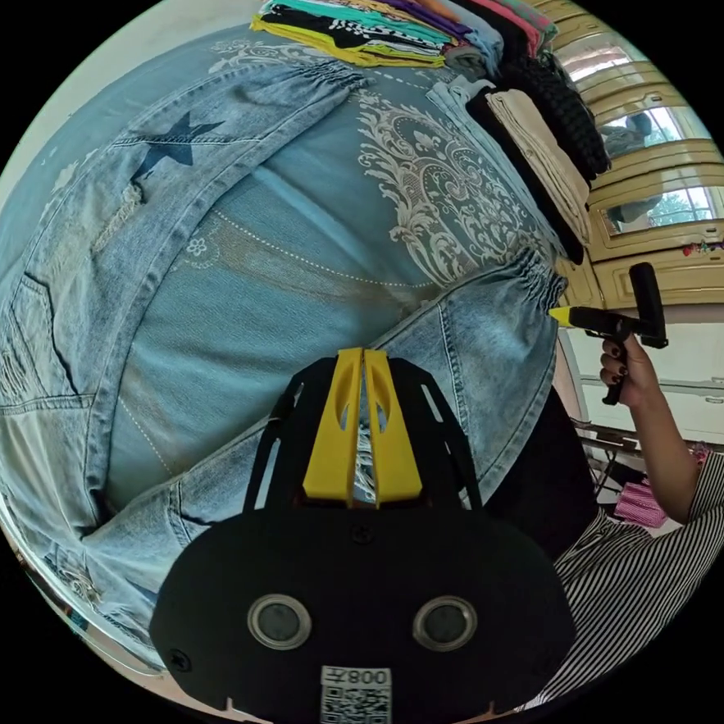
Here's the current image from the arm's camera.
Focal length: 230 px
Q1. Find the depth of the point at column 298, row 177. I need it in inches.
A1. around 7.7 in

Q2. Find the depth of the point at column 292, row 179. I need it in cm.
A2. around 19.4 cm

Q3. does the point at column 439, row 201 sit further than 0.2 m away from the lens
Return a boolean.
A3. true

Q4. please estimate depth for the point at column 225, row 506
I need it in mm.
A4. around 193 mm

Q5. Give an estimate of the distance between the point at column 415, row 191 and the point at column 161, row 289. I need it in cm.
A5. around 31.2 cm

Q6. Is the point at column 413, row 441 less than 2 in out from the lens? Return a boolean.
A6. false

